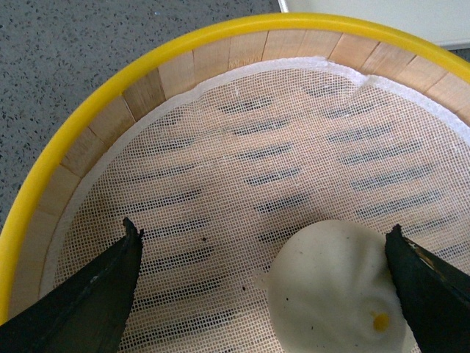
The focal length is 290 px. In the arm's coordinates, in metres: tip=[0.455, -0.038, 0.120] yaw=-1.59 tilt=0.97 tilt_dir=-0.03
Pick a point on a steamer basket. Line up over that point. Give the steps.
Steamer basket: at (369, 48)
Spot straight below the gripper: (252, 259)
Gap right in the image ~ 0.051 m
Gap up in the image ~ 0.090 m
Image right, in the arm's axes = (cos(yaw), sin(yaw)) = (cos(-1.59), sin(-1.59)) = (-0.019, -1.000)
Image up, in the arm's axes = (-sin(yaw), cos(yaw)) = (1.000, -0.019)
Move = gap right * image right + gap up * image up = 0.051 * (-0.019, -1.000) + 0.090 * (1.000, -0.019) = (0.089, -0.053) m
Goal = tip + move = (0.455, -0.038) + (0.089, -0.053) = (0.544, -0.091) m
Length of the move = sqrt(0.089**2 + (-0.053)**2) = 0.104 m
Lined up before the move (within 0.02 m)? 0.104 >= 0.02, so no
